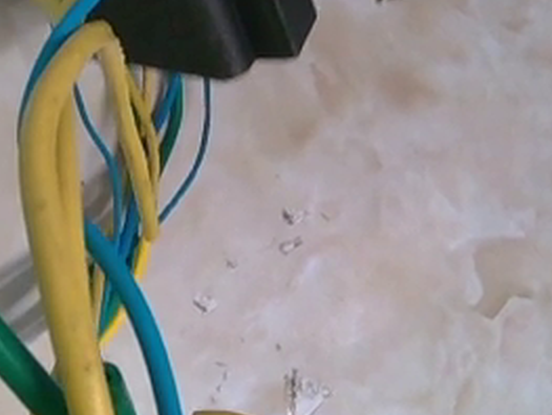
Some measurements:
What depth would a depth sensor at the camera report for the point at x=422, y=145 in centimeters? Answer in JSON.
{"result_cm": 32.4}

What's the distance from my viewpoint to the point at x=213, y=158 in centimeters? Answer in JSON.
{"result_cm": 26.0}

What distance separates the point at x=213, y=158 from the point at x=263, y=97 in centimeters? Answer in JSON.
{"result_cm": 3.4}

Tell me the distance from the viewpoint to the point at x=265, y=212. (in centimeters) Answer in JSON.
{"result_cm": 26.7}

Taking 40 centimeters as the threshold, is the point at x=215, y=244 beyond it from the camera? Answer in JSON.
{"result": false}

Distance from camera to the point at x=263, y=97 minus distance to the point at x=19, y=300: what is it in centimeters? Answer in JSON.
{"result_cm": 7.3}

Kindly provide the distance between the point at x=422, y=145 and the point at x=173, y=105. (in centimeters) Answer in JSON.
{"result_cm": 11.5}

How far does the point at x=173, y=105 lie from the point of view of this shot in centimeters? Answer in JSON.
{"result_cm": 24.6}

